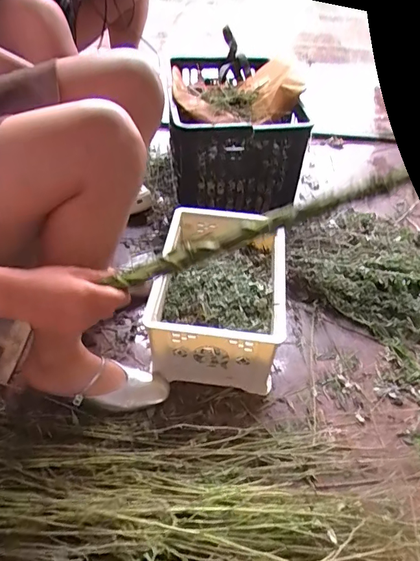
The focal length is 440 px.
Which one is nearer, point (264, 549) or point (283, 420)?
point (264, 549)

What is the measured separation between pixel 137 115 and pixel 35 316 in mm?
453

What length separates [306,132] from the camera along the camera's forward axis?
3.576 feet

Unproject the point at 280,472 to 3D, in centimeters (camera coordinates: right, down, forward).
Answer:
(10.5, 28.5, 64.9)

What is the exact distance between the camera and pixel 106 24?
4.096 feet

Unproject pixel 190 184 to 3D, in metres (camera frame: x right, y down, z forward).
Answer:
(-0.050, -0.253, 1.148)

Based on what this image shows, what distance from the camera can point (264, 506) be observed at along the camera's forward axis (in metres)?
0.604

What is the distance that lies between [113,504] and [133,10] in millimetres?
1244

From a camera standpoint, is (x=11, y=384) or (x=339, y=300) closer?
(x=11, y=384)

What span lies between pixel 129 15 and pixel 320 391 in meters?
1.145

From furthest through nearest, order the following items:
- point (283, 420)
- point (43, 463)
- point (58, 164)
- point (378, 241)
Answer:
1. point (378, 241)
2. point (283, 420)
3. point (43, 463)
4. point (58, 164)

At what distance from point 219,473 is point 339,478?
0.199 m

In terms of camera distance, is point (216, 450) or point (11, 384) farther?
point (11, 384)

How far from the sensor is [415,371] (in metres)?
0.863

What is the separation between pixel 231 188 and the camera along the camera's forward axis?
1.157m

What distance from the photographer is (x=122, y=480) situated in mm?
644

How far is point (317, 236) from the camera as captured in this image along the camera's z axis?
109.6 centimetres

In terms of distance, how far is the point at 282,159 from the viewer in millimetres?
1135

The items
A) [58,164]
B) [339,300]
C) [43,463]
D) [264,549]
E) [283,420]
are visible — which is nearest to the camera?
[58,164]

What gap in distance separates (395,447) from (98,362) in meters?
0.524

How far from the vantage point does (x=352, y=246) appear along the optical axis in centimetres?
106.6

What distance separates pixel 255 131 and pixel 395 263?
1.471 feet

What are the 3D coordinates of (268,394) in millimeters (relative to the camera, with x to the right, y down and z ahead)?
(107, 210, 808)
